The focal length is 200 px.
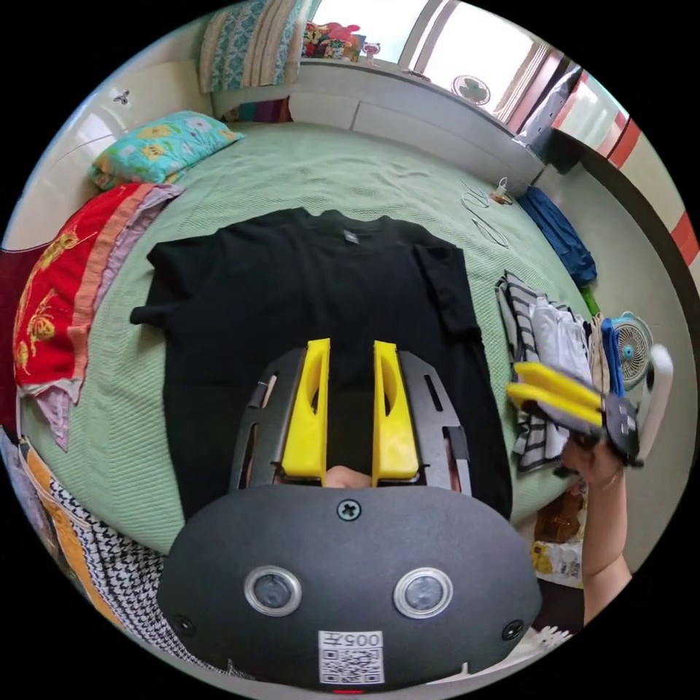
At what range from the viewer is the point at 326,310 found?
0.290m

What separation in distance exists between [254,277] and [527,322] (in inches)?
21.12

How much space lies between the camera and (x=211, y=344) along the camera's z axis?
237 mm

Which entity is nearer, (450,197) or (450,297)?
(450,297)

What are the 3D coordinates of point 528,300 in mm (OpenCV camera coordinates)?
(411, -129, 362)

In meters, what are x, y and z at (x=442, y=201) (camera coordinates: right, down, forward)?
(0.320, -0.543, 0.564)

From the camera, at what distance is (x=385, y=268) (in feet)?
1.129

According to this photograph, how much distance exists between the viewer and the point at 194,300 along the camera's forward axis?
249 millimetres

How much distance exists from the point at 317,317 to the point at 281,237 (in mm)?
177

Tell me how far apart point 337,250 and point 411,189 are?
0.487m

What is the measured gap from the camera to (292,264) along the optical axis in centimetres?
30.2

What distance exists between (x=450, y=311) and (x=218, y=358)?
383 mm

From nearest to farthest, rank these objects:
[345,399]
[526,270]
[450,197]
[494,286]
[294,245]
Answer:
[345,399], [294,245], [494,286], [526,270], [450,197]

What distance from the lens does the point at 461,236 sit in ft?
1.543

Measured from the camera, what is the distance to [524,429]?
0.286 metres

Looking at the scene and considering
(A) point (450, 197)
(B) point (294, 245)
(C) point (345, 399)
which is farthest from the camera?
(A) point (450, 197)

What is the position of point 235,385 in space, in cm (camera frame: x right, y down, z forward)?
(-14.5, 3.7, 22.9)

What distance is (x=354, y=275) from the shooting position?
322 millimetres

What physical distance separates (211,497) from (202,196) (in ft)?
2.152

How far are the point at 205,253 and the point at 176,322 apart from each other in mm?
142

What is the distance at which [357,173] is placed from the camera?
49.5cm

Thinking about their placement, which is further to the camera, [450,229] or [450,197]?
[450,197]
